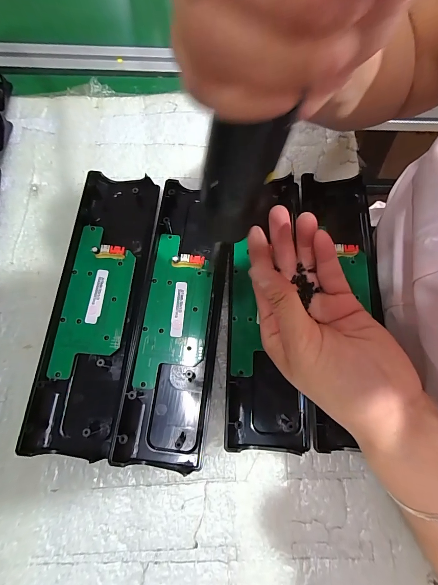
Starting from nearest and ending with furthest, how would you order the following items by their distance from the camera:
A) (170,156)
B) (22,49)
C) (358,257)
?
(358,257)
(170,156)
(22,49)

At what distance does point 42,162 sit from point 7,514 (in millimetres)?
317

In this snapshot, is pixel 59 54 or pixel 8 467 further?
pixel 59 54

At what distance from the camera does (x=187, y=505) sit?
0.22m

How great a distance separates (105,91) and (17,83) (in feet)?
0.34

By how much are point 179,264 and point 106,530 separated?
0.701 feet

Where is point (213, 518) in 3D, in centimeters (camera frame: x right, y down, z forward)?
(-0.4, 17.1, 22.2)

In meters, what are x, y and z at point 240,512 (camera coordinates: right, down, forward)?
(0.016, 0.168, 0.223)

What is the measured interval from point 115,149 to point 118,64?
136 mm

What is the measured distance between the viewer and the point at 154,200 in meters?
0.30

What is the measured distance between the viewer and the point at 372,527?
0.728 feet

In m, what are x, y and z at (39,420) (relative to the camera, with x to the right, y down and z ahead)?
(-0.141, 0.101, 0.230)

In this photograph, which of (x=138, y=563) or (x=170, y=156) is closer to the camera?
(x=138, y=563)

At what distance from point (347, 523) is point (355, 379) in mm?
147

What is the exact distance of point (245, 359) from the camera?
0.25 m

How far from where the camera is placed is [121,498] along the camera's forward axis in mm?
224

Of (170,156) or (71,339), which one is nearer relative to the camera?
(71,339)

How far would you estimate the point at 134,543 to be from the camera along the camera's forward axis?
21.6 cm

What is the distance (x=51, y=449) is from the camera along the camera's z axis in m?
0.23

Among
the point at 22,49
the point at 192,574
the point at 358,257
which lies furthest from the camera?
the point at 22,49

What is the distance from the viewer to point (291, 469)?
0.23 meters

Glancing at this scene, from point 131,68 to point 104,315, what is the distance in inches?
12.41

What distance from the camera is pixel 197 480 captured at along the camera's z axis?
229 millimetres
